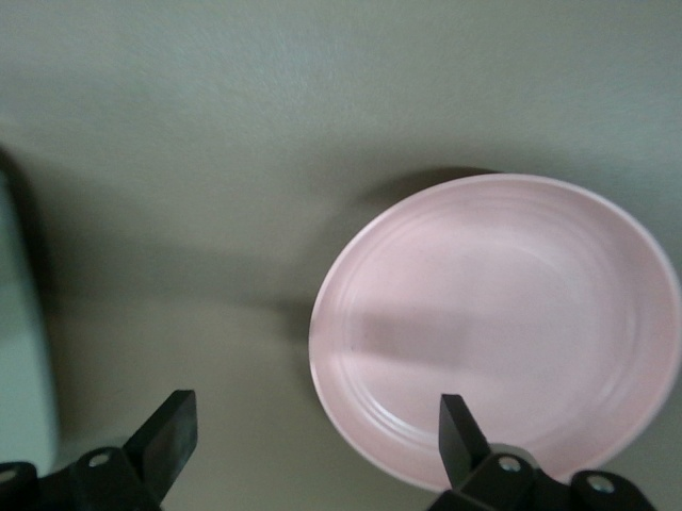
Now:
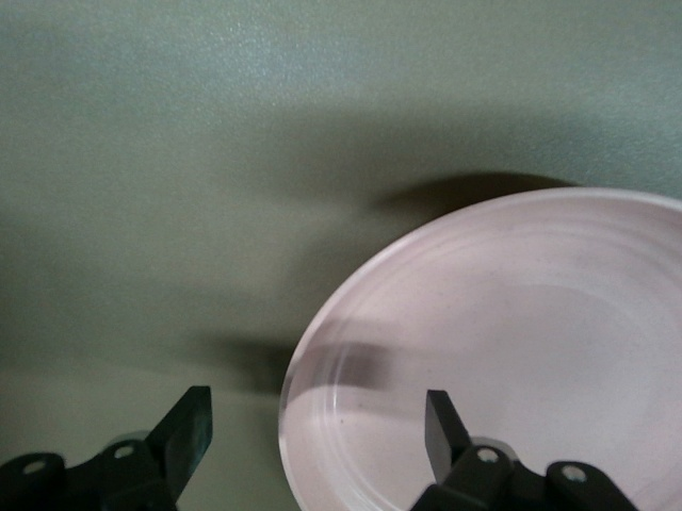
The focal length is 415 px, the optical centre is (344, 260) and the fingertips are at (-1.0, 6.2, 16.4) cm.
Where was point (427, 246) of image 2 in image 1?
[407, 217]
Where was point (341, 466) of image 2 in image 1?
[355, 391]
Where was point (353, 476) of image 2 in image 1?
[365, 397]
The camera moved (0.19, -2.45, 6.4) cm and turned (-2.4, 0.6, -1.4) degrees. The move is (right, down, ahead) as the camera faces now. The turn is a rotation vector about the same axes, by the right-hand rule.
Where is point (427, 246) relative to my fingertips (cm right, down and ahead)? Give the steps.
In image 1: (407, 217)
Lens distortion: small
Without the rotation = (407, 217) rotated by (2.4, -0.6, 1.4) degrees = (404, 201)
Disparity in y = 201 - 246 = -45 px
Pixels from centre = 201 - 260 = -59 px
Depth = (focal length · move down - pixels from centre · move ahead) / disparity = (415 · (-2.45) - (-59) · 6.4) / (-45) = (-1016.75 - (-377.6)) / (-45) = -639.15 / (-45) = 14.2 cm
Right of the camera = (x - centre x) · depth / focal length = (427 - 344) · 14.2 / 415 = 2.8 cm
Down from the camera = (y - centre y) · depth / focal length = (246 - 260) · 14.2 / 415 = -0.5 cm
From the fingertips = (right, down, depth) - fingertips = (2.8, -0.5, 14.2) - (-1.0, 6.2, 16.4) = (3.8, -6.7, -2.2) cm
Is that point where the fingertips would close? no
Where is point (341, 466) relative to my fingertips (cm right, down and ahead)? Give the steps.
In image 1: (355, 391)
Lens distortion: small
Without the rotation = (355, 391) rotated by (2.4, -0.6, 1.4) degrees = (348, 372)
Disparity in y = 372 - 466 = -94 px
Pixels from centre = 372 - 260 = 112 px
Depth = (focal length · move down - pixels from centre · move ahead) / disparity = (415 · (-2.45) - 112 · 6.4) / (-94) = (-1016.75 - 716.8) / (-94) = -1733.55 / (-94) = 18.4 cm
Right of the camera = (x - centre x) · depth / focal length = (341 - 344) · 18.4 / 415 = -0.1 cm
Down from the camera = (y - centre y) · depth / focal length = (466 - 260) · 18.4 / 415 = 9.1 cm
From the fingertips = (right, down, depth) - fingertips = (-0.1, 9.1, 18.4) - (-1.0, 6.2, 16.4) = (0.9, 2.9, 2.0) cm
Is that point where the fingertips would close? no
